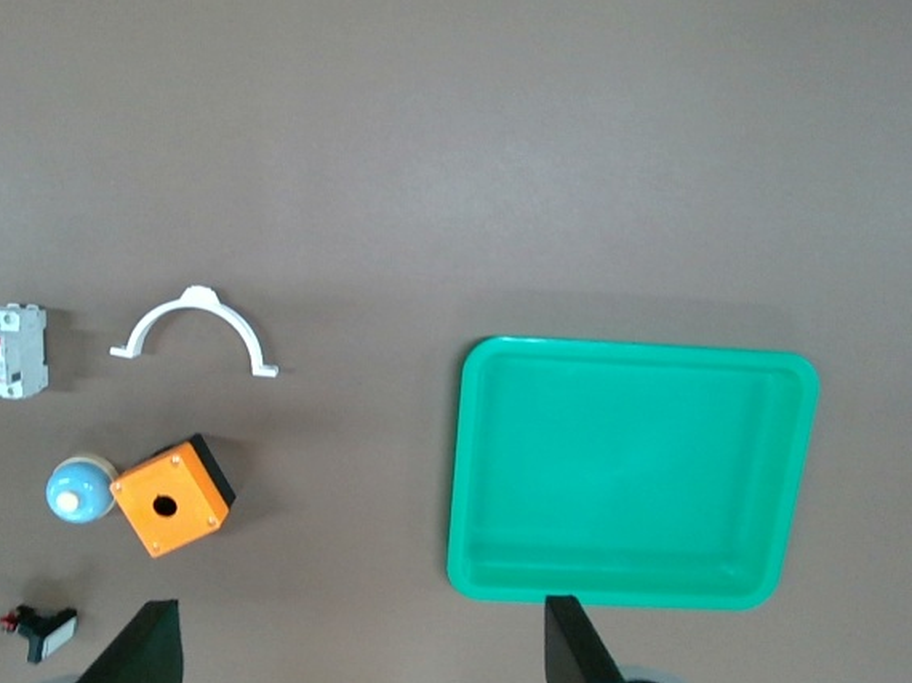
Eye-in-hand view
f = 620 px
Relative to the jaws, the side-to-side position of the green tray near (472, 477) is 79mm to the right.
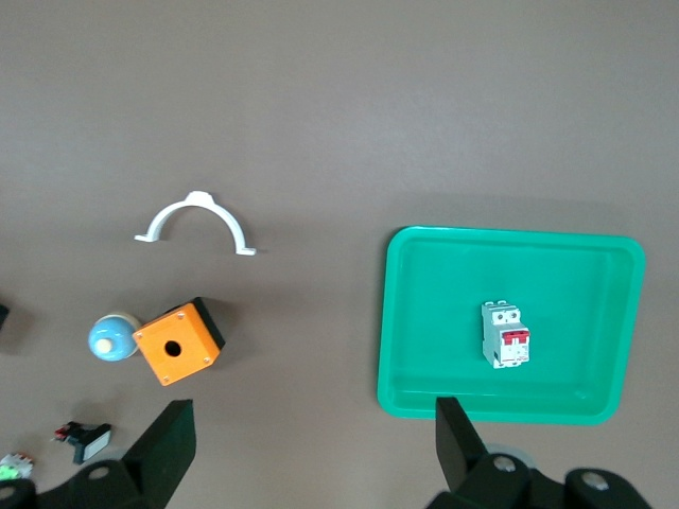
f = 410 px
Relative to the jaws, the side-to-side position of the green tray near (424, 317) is 127mm to the right.
